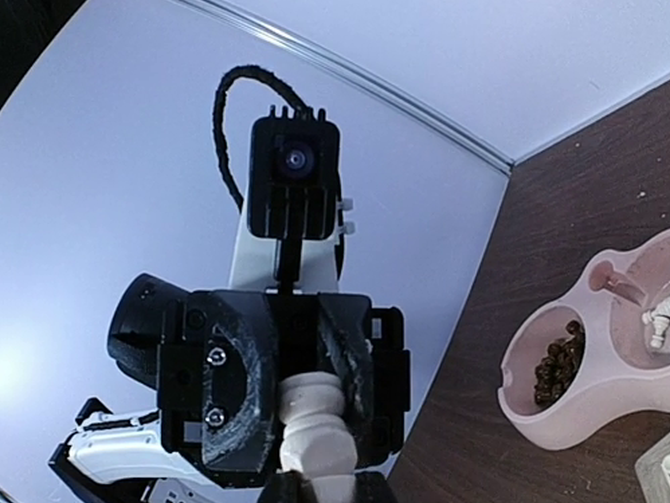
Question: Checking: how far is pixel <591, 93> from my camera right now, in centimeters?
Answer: 60.2

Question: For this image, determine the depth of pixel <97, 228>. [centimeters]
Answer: 69.3

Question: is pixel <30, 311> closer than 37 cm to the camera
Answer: No

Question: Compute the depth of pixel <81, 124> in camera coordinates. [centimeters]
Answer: 71.1

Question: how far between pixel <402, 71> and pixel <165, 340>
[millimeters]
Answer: 749

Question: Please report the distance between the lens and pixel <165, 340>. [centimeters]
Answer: 17.4

